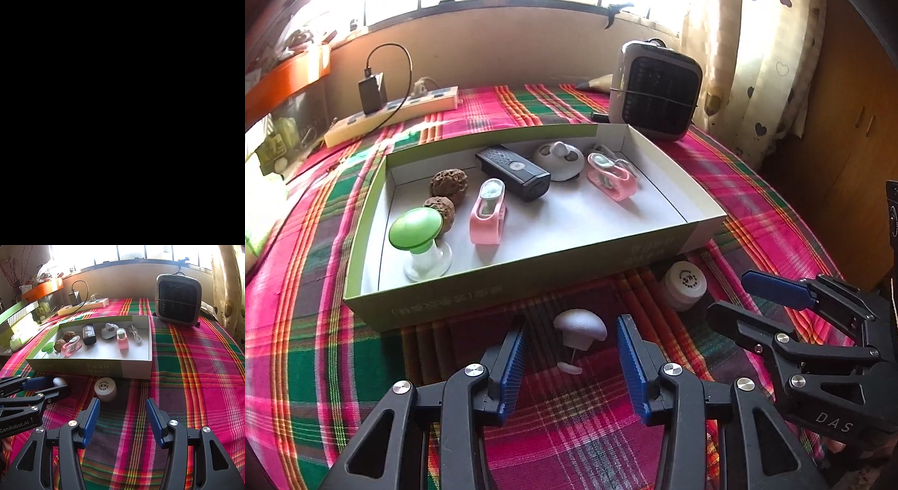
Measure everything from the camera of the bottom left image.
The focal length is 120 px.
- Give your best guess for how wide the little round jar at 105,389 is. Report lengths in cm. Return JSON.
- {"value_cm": 2.6}
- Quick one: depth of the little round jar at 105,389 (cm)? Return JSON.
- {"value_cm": 13.7}
